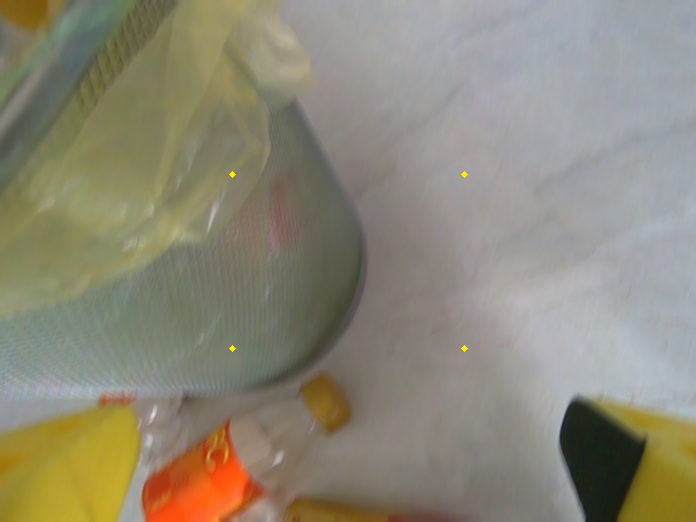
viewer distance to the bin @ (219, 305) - 0.19 m
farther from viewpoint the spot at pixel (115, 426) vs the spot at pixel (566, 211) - the spot at pixel (566, 211)
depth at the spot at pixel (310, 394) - 0.29 m
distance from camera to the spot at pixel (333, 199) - 0.28 m
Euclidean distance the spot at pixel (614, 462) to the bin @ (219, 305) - 0.16 m
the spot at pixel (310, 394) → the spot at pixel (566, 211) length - 0.23 m
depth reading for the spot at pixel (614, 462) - 0.08 m
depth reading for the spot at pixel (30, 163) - 0.09 m
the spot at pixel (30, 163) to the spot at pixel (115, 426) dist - 0.06 m
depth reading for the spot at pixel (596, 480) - 0.08 m
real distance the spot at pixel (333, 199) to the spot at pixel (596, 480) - 0.22 m
